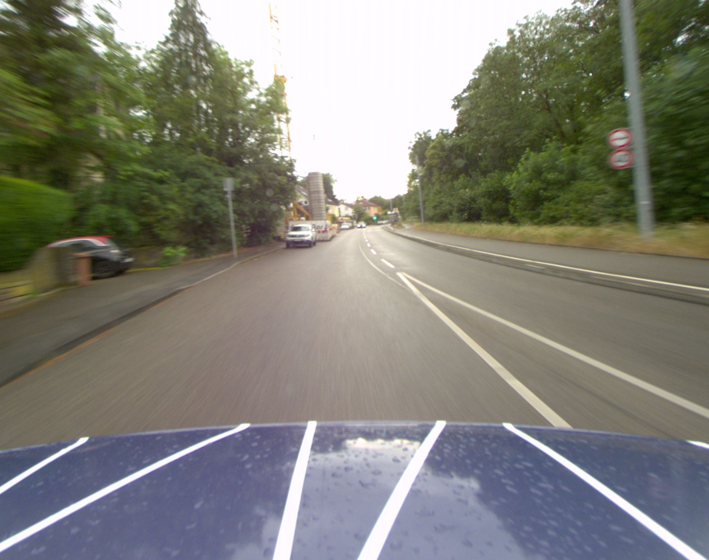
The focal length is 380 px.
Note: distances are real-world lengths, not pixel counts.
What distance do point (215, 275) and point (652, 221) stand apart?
1551 cm

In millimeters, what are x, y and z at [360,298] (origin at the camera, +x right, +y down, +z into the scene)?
(66, 374, 8612)

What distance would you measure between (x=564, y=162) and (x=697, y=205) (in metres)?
9.02

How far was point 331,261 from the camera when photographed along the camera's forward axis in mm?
16642

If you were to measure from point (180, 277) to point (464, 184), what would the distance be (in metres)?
29.7

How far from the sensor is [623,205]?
16.4m

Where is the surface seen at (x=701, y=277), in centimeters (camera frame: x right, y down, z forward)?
(692, -12, 864)

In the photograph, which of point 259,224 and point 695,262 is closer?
point 695,262

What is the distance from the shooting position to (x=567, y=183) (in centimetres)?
2143

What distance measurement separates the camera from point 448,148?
43.4m

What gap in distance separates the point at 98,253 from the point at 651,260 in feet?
52.6

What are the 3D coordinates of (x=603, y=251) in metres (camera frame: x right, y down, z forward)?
(7.72, -1.01, 13.01)

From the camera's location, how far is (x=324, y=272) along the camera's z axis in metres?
13.2

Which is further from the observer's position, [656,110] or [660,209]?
[660,209]

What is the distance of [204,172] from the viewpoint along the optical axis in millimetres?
16494

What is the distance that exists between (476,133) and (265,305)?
34.5 meters

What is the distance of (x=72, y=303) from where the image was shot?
7872 mm

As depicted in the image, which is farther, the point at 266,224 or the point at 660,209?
the point at 266,224

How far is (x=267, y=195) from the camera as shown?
2865 centimetres

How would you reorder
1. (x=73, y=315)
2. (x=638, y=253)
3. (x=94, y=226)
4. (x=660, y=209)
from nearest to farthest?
(x=73, y=315) → (x=638, y=253) → (x=94, y=226) → (x=660, y=209)

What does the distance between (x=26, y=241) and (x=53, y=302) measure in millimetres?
1643

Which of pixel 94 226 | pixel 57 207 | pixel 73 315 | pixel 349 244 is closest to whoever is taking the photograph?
pixel 73 315

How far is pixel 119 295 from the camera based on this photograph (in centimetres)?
880
